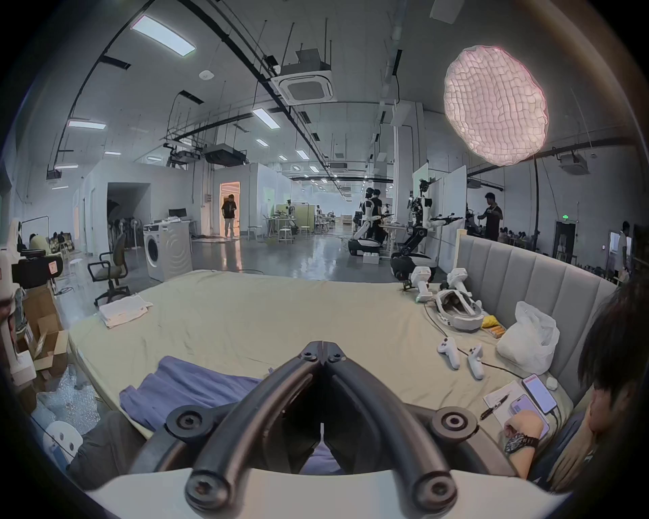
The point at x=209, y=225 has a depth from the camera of 7.22 m.
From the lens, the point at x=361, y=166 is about 7.69 m away.
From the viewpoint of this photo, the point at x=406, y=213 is 5.66 m away.
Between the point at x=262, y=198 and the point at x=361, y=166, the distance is 4.43 m.
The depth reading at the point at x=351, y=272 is 3.13 m.
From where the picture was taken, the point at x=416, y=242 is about 2.66 m away.
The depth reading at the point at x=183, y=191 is 6.30 m.
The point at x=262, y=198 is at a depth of 7.24 m.
